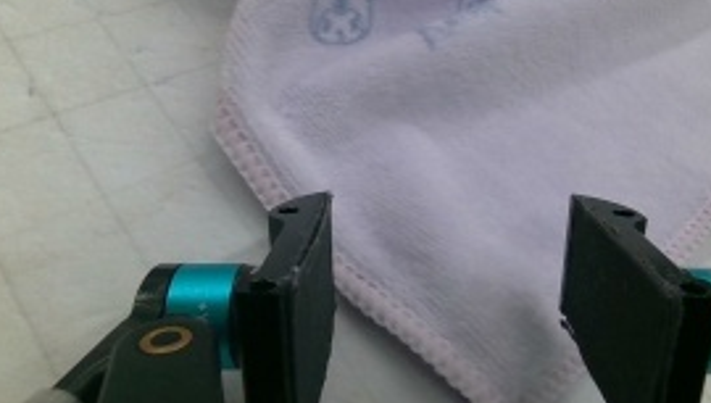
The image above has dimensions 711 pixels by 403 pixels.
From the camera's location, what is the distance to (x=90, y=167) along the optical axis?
0.385 ft

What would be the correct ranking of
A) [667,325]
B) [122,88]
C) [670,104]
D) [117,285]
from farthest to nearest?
[670,104]
[122,88]
[117,285]
[667,325]

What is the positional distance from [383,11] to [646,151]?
78 millimetres

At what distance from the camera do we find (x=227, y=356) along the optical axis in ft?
0.245

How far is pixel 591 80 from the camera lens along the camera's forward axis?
0.158 meters

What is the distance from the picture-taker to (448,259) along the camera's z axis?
10.0 centimetres

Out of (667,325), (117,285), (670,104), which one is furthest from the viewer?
(670,104)

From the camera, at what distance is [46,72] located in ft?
0.421

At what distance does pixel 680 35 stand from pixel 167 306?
7.07 inches

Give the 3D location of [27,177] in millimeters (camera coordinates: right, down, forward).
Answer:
(-62, -4, 113)

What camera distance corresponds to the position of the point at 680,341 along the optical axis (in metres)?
0.064

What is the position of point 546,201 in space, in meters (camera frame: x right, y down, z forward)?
(0.042, 0.000, 0.122)

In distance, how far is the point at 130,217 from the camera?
11.3cm

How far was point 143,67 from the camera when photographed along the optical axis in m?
0.135

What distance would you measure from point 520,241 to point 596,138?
0.051m

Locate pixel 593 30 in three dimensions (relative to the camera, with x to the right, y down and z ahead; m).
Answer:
(0.068, -0.049, 0.160)

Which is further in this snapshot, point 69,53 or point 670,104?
point 670,104

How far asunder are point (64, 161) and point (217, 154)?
3.0cm

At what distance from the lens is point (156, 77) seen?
0.134m

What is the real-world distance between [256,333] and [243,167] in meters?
0.045

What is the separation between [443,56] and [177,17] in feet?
0.221

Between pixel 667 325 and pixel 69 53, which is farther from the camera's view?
pixel 69 53

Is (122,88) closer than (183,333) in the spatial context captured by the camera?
No
